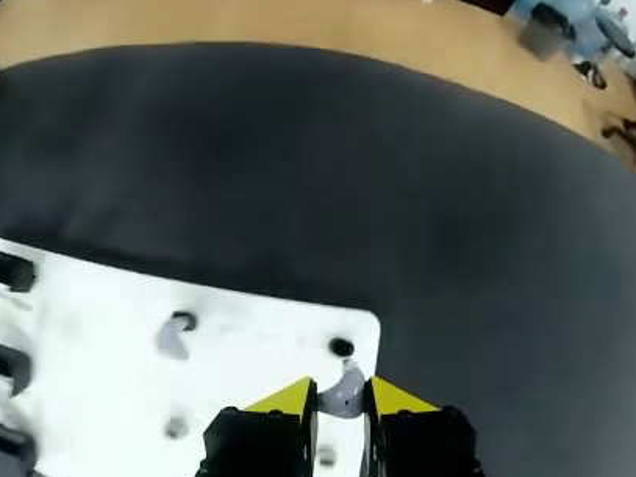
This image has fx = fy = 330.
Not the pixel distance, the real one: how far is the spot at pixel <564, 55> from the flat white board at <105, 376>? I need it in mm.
around 2317 mm
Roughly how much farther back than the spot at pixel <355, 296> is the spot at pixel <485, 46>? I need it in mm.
around 1088 mm
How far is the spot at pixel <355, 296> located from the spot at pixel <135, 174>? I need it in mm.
around 158 mm
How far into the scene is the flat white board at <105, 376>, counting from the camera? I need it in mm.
around 150 mm
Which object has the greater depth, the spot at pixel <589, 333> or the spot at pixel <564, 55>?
the spot at pixel <564, 55>
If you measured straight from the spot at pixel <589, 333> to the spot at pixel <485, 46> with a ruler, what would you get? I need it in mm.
around 1607 mm
